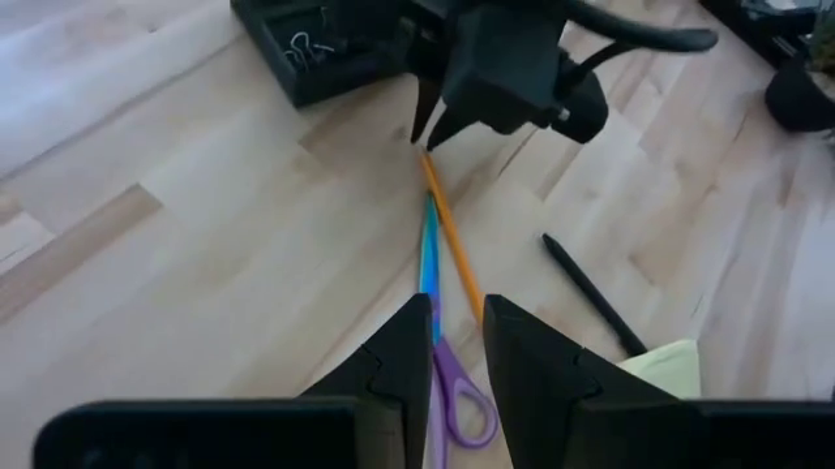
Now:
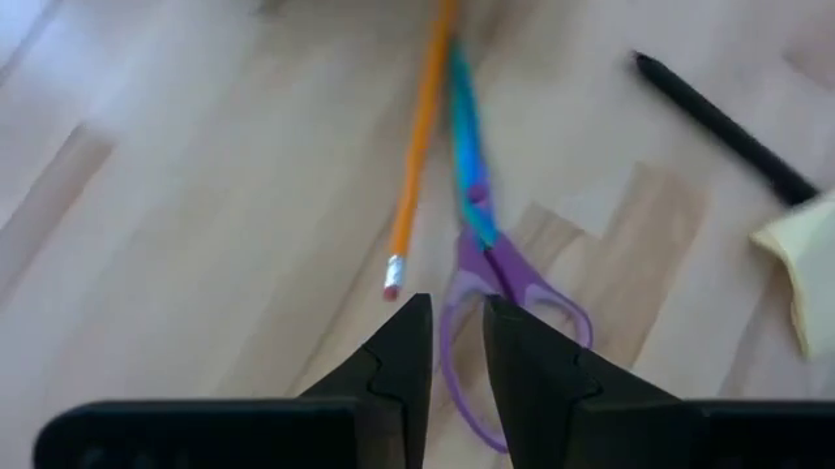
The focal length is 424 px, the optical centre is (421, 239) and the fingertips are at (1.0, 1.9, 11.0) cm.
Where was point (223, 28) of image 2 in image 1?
[270, 146]
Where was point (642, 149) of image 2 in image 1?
[542, 297]
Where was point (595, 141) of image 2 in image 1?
[513, 285]
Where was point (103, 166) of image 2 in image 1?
[147, 219]
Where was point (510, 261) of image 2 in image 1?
[447, 359]
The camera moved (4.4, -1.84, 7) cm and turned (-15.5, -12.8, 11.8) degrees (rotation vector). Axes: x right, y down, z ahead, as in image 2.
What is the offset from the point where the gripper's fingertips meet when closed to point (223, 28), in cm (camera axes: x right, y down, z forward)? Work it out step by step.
Match in image 1: (270, 146)
Lens distortion: small
Without the rotation = (270, 146) rotated by (15.5, 12.8, -11.8) degrees = (334, 51)
Disparity in x = 334 - 223 = 111 px
Pixels from centre = 334 - 421 = -87 px
Depth = (focal length * move right - pixels from centre * move ahead) / disparity = (424 * 4.4 - (-87) * 7) / 111 = (1865.6 - (-609)) / 111 = 2474.6 / 111 = 22.3 cm
Right of the camera ≈ -10.5 cm
Down from the camera ≈ -11.3 cm
From the fingertips = (right, down, depth) - fingertips = (-10.5, -11.3, 22.3) - (1.0, 1.9, 11.0) = (-11.5, -13.2, 11.3) cm
Would the fingertips close on that exact spot? no
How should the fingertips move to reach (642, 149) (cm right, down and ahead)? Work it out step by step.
Match in image 1: (542, 297)
Lens distortion: small
Without the rotation = (542, 297) rotated by (15.5, 12.8, -11.8) degrees = (653, 142)
Disparity in x = 653 - 642 = 11 px
Pixels from centre = 653 - 421 = 232 px
Depth = (focal length * move right - pixels from centre * move ahead) / disparity = (424 * 4.4 - 232 * 7) / 11 = (1865.6 - 1624) / 11 = 241.6 / 11 = 22.0 cm
Right of the camera ≈ 11.6 cm
Down from the camera ≈ -4.7 cm
From the fingertips = (right, down, depth) - fingertips = (11.6, -4.7, 22.0) - (1.0, 1.9, 11.0) = (10.6, -6.6, 11.0) cm
Would the fingertips close on that exact spot? no
